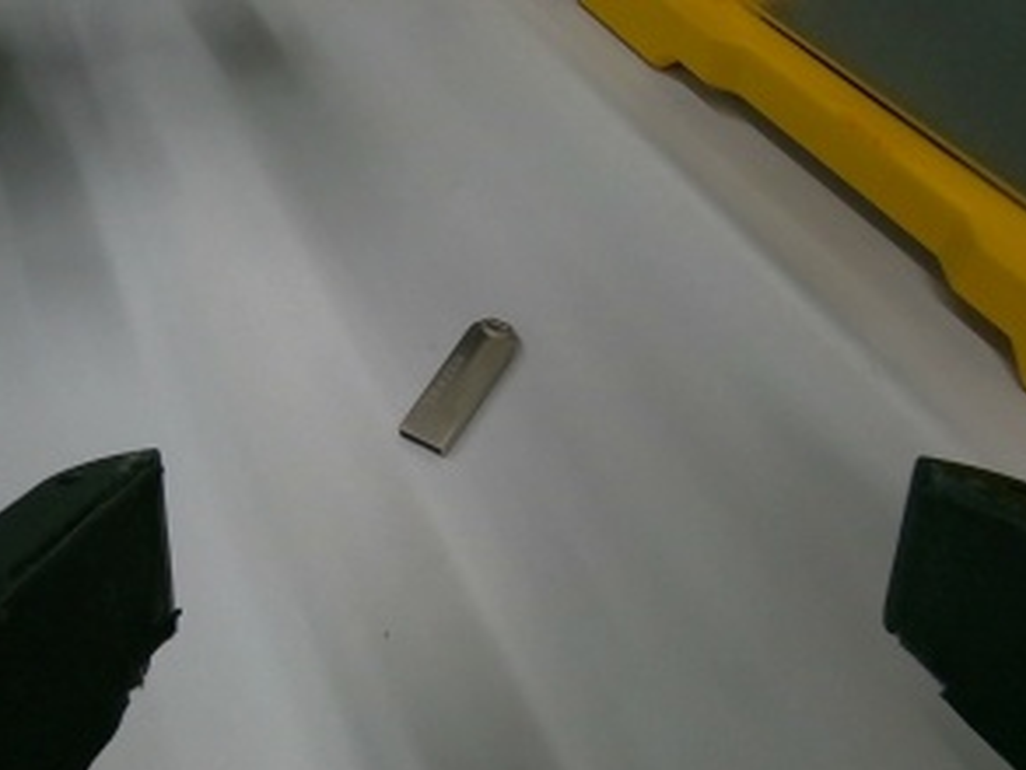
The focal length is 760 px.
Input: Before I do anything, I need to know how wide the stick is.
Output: 1.4 cm
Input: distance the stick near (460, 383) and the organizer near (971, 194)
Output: 12.5 cm
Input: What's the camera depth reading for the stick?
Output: 18.4 cm
